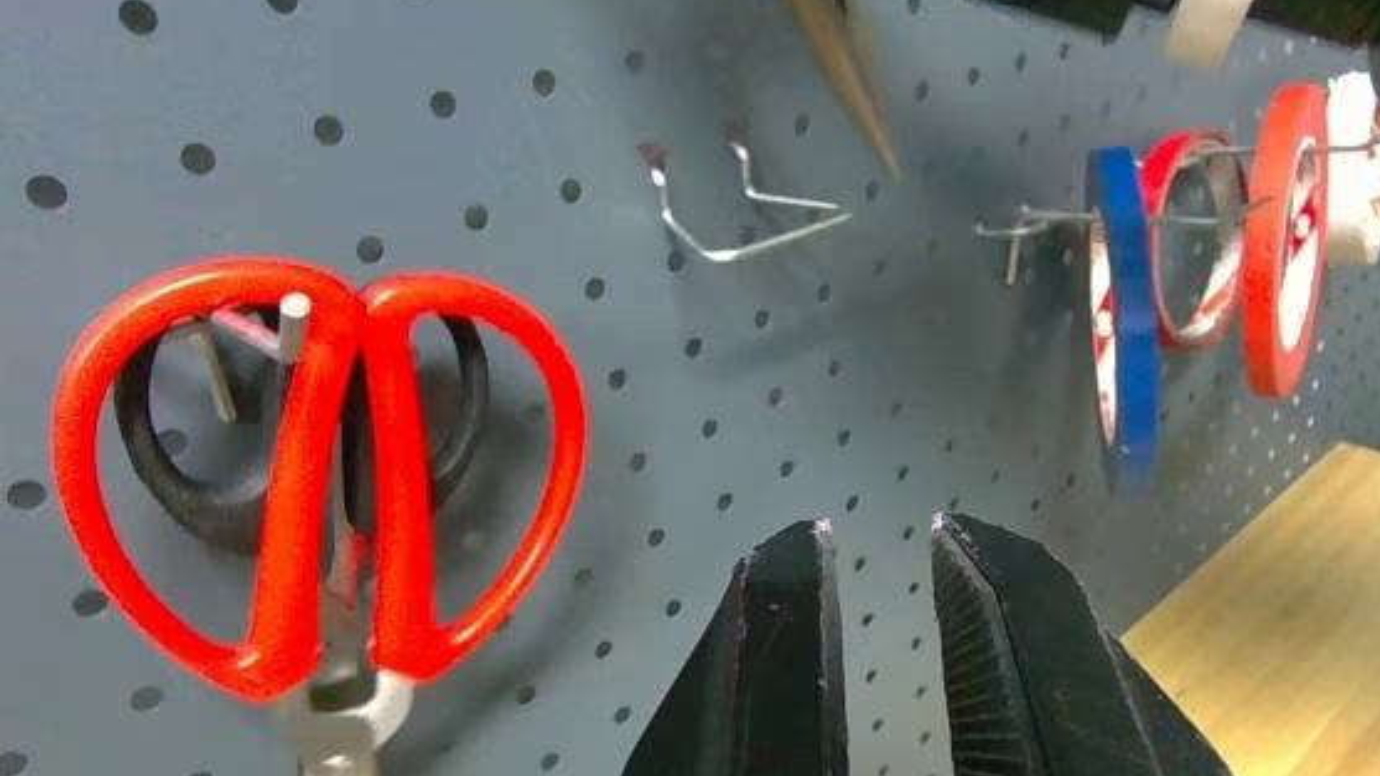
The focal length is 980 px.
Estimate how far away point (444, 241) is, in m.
0.212
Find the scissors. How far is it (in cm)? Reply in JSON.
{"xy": [343, 338], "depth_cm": 17.2}
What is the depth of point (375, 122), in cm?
19.7
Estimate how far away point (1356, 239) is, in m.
0.446
